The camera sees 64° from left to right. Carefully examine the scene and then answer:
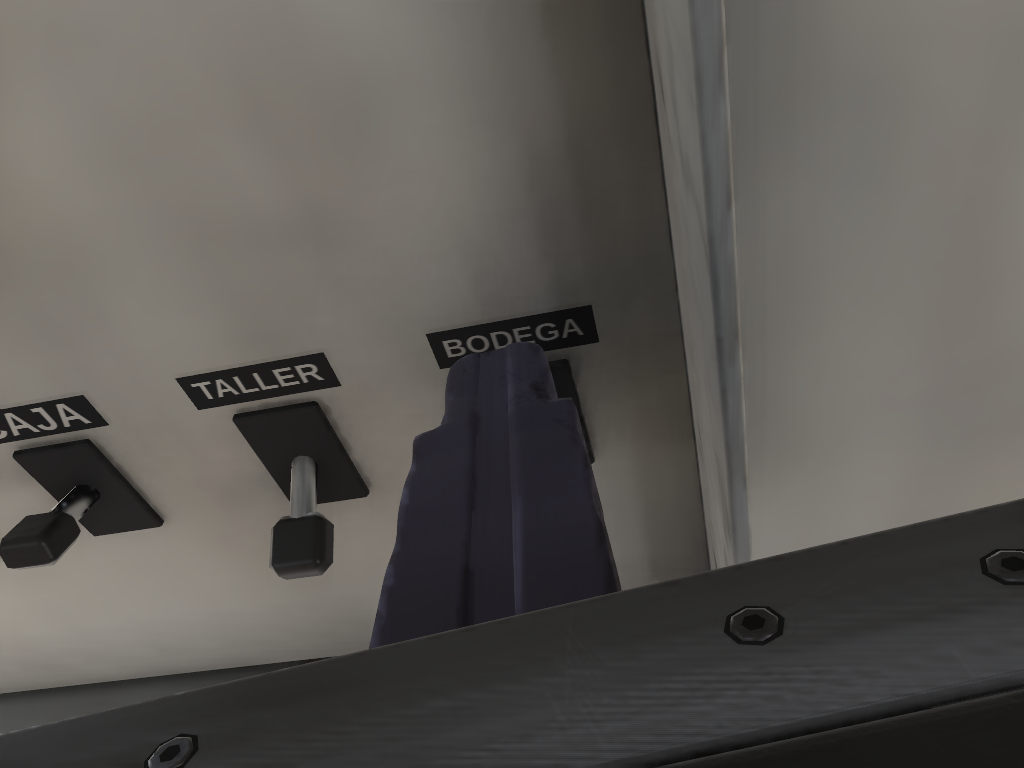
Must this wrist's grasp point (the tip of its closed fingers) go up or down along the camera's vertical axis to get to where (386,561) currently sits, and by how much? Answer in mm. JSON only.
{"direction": "down", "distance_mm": 55}

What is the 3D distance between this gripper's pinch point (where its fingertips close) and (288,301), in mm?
55

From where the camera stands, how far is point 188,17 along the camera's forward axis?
5.66 inches

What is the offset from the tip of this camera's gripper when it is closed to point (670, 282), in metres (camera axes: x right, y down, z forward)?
(0.037, -0.026, -0.001)

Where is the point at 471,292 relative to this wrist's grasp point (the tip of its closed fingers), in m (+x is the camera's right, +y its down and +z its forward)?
(-0.008, -0.024, 0.001)

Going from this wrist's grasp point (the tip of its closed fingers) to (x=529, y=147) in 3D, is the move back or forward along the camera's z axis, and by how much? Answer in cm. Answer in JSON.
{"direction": "back", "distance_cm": 2.5}

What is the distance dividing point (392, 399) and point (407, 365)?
0.013 metres

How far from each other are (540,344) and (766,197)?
0.284 ft

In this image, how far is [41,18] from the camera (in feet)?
0.472

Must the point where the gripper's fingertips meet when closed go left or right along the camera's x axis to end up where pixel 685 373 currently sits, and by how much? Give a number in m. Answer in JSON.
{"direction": "right", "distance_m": 0.044}

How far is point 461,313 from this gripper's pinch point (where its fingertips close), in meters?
0.023

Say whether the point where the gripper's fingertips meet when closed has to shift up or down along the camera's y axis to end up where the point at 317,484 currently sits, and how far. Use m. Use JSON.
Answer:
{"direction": "down", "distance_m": 0.026}

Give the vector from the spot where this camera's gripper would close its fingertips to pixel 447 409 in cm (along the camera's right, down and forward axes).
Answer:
(-1.1, 0.2, -2.8)

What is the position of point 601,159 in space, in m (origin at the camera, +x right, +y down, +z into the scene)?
(0.018, -0.045, 0.163)

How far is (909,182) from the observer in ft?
0.754

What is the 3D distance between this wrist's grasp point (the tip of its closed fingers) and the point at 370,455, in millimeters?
59

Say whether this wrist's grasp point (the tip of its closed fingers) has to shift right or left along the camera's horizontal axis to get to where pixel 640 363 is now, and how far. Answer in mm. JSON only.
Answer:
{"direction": "right", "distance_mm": 33}

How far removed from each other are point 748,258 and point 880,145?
4.7 cm

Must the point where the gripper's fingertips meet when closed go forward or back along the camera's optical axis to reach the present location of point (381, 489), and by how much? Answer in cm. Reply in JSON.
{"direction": "forward", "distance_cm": 5.3}

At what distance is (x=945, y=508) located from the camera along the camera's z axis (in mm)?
337
